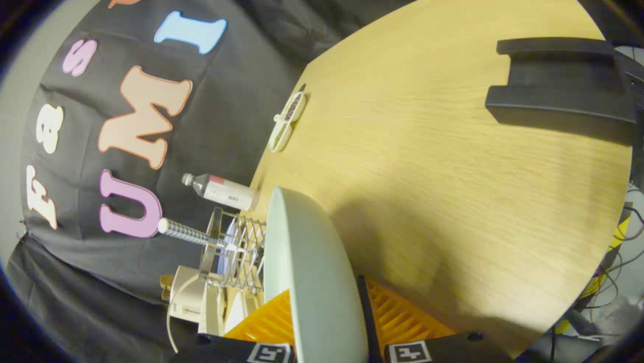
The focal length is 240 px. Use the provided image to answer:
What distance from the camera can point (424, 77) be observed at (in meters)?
0.196

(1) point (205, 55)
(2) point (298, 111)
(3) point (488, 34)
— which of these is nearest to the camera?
(3) point (488, 34)

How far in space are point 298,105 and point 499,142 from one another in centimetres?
44.1

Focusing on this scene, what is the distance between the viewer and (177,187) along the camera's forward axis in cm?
78.5

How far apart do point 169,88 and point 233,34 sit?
0.298 meters

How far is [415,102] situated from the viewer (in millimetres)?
195

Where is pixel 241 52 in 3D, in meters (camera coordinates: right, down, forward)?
(-0.277, -0.487, 0.661)

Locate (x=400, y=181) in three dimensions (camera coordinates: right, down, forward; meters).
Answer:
(0.060, 0.000, 0.179)

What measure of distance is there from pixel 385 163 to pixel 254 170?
718 mm

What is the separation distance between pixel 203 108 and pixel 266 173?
41.0 centimetres

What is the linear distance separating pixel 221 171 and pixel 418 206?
2.616 feet

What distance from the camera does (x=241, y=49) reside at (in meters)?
0.657

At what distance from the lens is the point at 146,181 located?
731 millimetres

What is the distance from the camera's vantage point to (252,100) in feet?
2.448

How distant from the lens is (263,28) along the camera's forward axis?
0.639 metres

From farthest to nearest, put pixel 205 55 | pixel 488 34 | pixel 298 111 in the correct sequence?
pixel 205 55
pixel 298 111
pixel 488 34

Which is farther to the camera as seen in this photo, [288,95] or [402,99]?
[288,95]

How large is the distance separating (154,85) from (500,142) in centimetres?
94.7

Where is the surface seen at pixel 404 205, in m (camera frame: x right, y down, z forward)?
(0.059, 0.020, 0.166)

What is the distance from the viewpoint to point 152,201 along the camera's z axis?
761mm

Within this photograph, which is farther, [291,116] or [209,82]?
[209,82]

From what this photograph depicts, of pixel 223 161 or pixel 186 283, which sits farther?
pixel 223 161

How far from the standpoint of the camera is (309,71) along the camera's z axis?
2.076 feet
